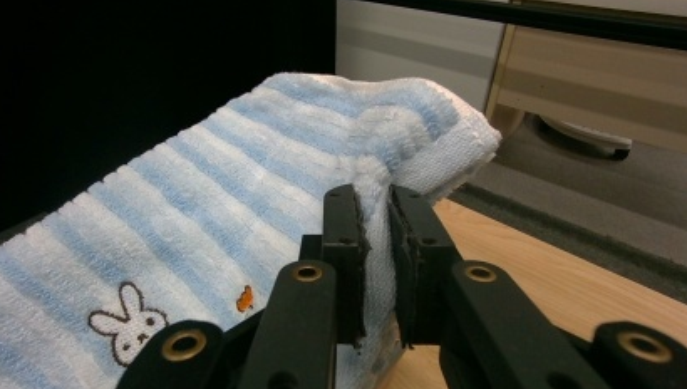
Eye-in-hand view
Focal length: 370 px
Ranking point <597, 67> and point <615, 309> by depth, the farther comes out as point <597, 67>.
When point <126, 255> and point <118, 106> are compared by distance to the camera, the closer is point <126, 255>.
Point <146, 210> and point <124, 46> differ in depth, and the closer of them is point <146, 210>.
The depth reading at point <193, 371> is 50 millimetres.
